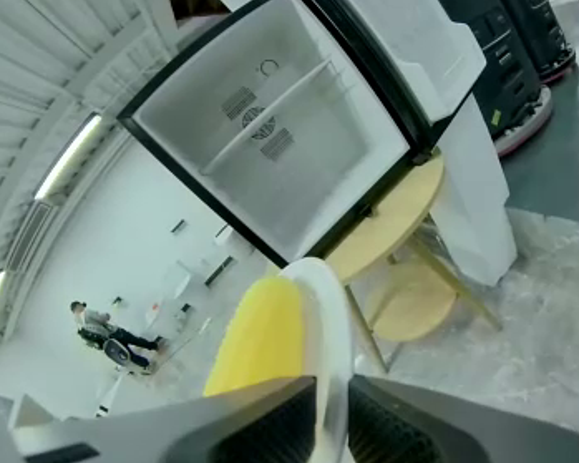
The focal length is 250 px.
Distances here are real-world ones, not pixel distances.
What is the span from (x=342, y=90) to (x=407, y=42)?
17.9 centimetres

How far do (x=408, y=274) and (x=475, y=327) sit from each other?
0.353 metres

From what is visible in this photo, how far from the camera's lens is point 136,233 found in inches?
157.52

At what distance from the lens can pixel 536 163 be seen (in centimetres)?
70.1

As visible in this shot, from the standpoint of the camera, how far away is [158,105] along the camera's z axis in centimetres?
42.8

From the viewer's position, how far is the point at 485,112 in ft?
2.572

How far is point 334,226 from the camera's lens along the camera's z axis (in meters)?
0.529

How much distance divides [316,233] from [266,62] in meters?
0.470

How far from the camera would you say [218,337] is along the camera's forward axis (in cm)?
277.2

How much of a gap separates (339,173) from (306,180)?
0.098m

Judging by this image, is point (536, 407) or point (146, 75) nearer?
point (536, 407)

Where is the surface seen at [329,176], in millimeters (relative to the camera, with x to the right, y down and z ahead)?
(112, -159, 714)

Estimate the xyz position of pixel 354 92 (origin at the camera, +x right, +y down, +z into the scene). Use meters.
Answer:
(0.133, -0.314, 0.516)

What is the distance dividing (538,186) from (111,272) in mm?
5313

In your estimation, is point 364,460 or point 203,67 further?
point 203,67

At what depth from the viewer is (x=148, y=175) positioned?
3.877 metres

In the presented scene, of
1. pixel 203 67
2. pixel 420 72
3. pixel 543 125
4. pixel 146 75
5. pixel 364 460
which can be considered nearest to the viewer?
pixel 364 460

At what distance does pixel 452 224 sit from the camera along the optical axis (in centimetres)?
81.5

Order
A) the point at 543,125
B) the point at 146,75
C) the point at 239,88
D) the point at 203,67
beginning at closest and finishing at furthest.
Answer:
the point at 203,67
the point at 239,88
the point at 543,125
the point at 146,75

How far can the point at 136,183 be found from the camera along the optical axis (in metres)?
3.870

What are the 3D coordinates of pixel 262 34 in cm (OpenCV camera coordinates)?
(-7.4, -43.7, 49.7)

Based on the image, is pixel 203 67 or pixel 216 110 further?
pixel 216 110

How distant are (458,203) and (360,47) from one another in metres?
0.565
